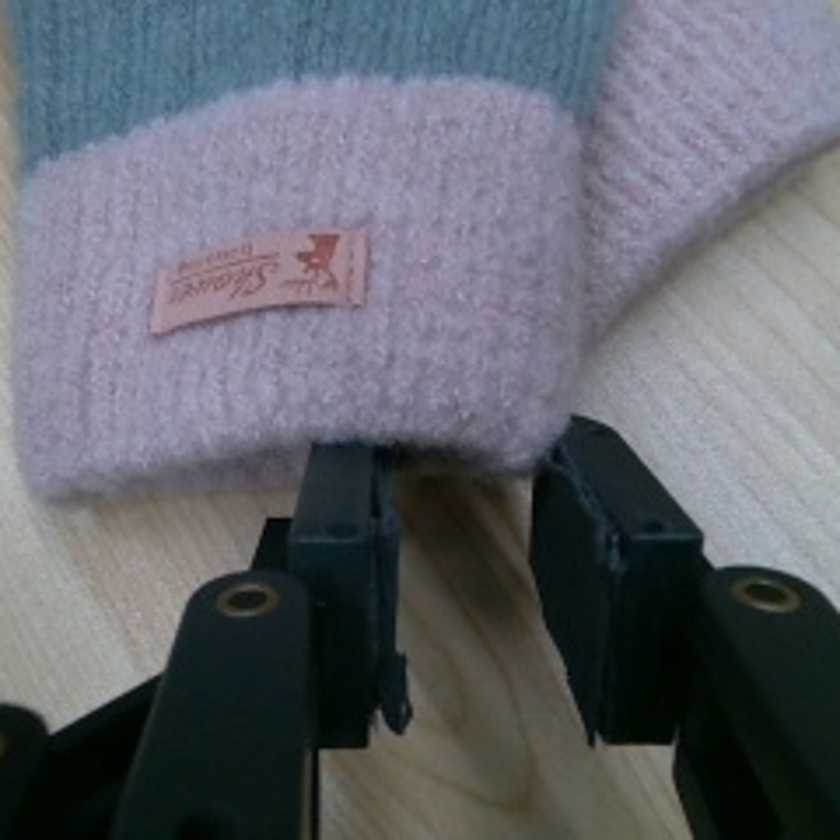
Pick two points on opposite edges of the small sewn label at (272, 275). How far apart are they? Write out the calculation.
True size ≈ 2.9 cm
Edges: (157, 293), (365, 262)
Apparent size = √((365 − 157)² + (293 − 262)²) = 210 px
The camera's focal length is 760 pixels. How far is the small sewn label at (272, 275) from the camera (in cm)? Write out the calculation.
Distance = focal length × true size / apparent size = 760 × 2.9 / 210 = 10.5 cm
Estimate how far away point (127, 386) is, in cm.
10.3
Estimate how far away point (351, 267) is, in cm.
9.7
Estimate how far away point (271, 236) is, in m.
0.100
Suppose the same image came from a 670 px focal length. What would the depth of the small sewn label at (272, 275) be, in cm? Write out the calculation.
Distance = focal length × true size / apparent size = 670 × 2.9 / 210 = 9.3 cm
